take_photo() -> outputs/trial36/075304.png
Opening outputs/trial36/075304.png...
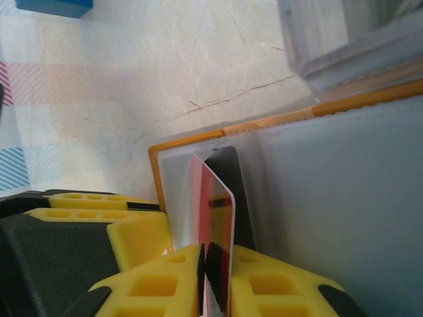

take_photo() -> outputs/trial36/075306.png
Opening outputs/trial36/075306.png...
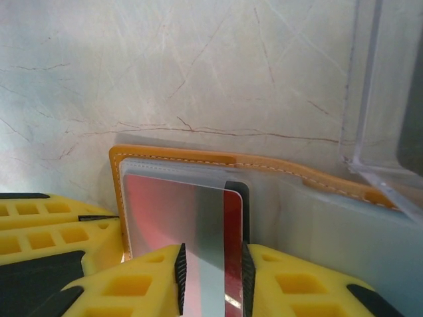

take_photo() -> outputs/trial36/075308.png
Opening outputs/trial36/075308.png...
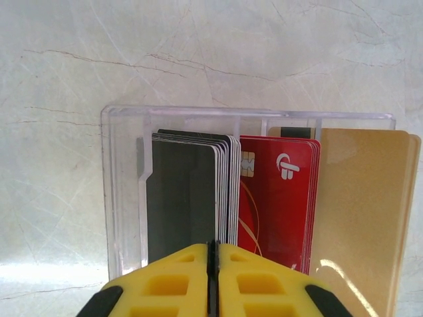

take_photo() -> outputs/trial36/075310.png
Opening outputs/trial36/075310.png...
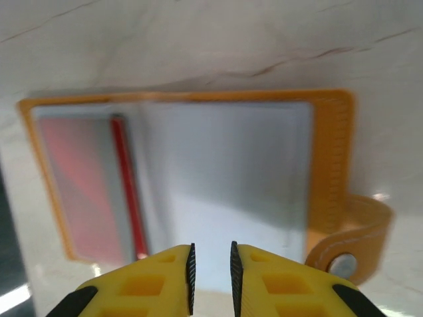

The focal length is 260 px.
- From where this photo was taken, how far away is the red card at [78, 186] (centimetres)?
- The depth is 13.8cm.
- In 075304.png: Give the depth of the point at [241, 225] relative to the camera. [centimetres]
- I'd estimate 10.4cm.
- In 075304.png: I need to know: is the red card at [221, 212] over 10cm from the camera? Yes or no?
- no
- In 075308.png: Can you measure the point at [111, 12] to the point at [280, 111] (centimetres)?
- Around 10.7cm, point to point.
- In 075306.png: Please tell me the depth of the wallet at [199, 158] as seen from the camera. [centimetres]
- It's 9.9cm away.
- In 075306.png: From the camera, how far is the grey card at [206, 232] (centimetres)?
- The grey card at [206, 232] sits about 9.6cm away.
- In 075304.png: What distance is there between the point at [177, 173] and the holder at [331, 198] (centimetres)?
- Straight line: 8.0cm.
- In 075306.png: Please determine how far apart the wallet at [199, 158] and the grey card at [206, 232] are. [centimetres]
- Just about 2.7cm.
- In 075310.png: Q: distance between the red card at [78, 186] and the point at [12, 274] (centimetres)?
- 15.3cm
